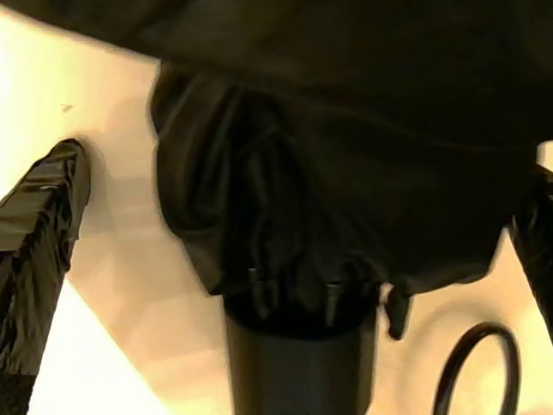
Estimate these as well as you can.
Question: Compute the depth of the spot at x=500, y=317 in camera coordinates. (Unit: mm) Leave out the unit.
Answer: 207

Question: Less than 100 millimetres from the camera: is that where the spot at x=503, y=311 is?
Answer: No

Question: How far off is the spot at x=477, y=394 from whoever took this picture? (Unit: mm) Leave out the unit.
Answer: 221

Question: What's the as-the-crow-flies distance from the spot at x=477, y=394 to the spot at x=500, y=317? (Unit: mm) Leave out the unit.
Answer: 35

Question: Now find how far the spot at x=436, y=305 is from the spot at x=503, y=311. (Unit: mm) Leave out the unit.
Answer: 31

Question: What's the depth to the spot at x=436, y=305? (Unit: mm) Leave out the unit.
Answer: 193

